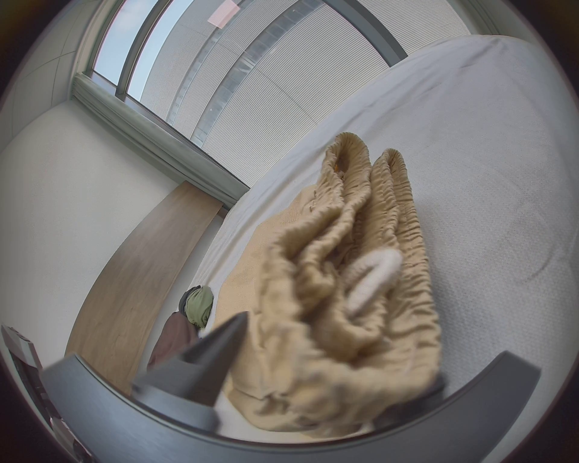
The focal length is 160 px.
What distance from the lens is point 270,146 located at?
40.36 inches

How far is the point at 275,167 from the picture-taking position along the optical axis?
0.858 m

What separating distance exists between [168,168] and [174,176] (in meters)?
0.087

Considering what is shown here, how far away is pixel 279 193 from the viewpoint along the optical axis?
417 millimetres

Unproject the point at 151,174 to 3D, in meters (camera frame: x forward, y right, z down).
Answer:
(0.990, -1.144, -0.469)

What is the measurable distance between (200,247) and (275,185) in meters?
0.783

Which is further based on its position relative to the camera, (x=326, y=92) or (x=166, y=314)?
(x=326, y=92)

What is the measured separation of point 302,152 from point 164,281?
38.25 inches

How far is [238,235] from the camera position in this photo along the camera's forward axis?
0.469 meters

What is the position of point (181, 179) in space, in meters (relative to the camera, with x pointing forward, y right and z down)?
(1.102, -0.898, -0.434)

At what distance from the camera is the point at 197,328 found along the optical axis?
1.052 feet

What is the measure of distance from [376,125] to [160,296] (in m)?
1.109

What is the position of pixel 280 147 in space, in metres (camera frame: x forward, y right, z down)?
(1.021, -0.059, -0.594)

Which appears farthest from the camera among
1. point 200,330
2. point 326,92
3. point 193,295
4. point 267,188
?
point 326,92

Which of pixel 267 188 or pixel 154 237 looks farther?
pixel 154 237

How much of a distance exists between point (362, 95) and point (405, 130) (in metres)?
0.526

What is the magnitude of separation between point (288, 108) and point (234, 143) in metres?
0.463

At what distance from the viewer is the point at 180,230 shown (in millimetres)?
927

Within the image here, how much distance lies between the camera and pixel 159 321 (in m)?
0.609

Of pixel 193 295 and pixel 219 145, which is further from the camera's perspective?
pixel 219 145

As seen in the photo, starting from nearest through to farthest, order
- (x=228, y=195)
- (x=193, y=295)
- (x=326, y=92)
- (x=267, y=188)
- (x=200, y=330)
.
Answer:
1. (x=200, y=330)
2. (x=193, y=295)
3. (x=267, y=188)
4. (x=326, y=92)
5. (x=228, y=195)

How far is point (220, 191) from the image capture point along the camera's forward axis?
3.852 ft

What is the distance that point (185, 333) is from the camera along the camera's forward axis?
29.8 cm
